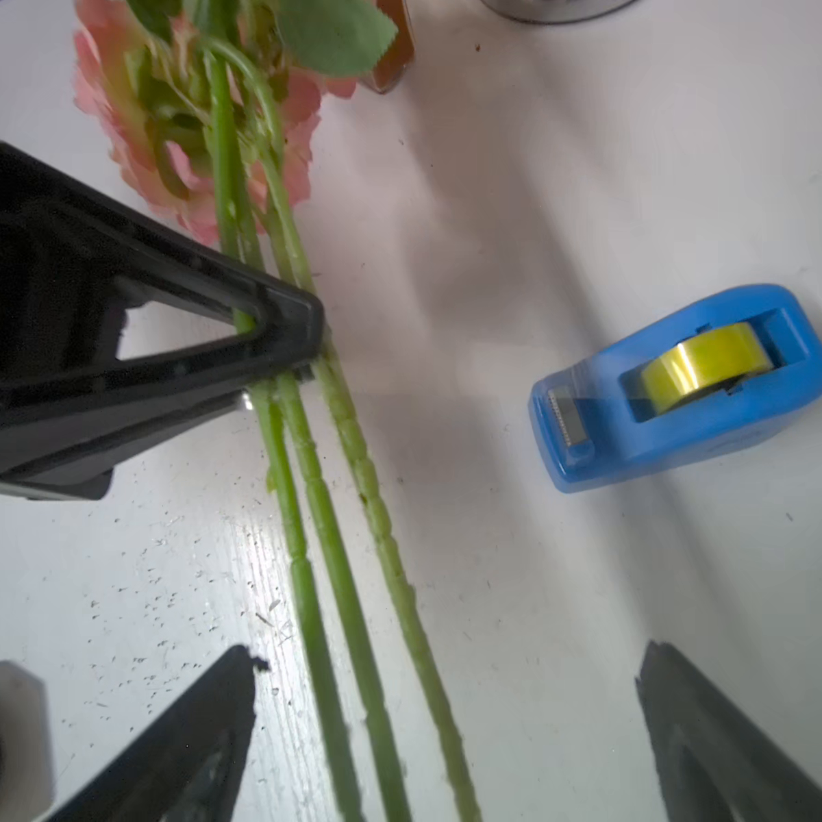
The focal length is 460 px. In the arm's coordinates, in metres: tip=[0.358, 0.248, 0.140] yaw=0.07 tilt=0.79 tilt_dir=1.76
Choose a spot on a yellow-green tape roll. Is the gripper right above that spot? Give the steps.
Yellow-green tape roll: pixel (702, 364)
Where the gripper would land: (488, 612)
Offset right in the picture: about 0.088 m
Offset up in the picture: about 0.089 m
Picture right, in the arm's axes = (cos(yaw), sin(yaw)) = (cos(0.07), sin(0.07)) = (0.998, 0.070)
Picture up, in the arm's axes = (-sin(yaw), cos(yaw)) = (-0.070, 0.998)
Move = offset right * picture right + offset up * picture up = 0.088 * (0.998, 0.070) + 0.089 * (-0.070, 0.998) = (0.082, 0.095) m
Target = tip + move = (0.358, 0.248) + (0.082, 0.095) = (0.440, 0.343) m
Length of the move = sqrt(0.082^2 + 0.095^2) = 0.125 m
Lined up (within 0.02 m)? 0.125 >= 0.02, so no
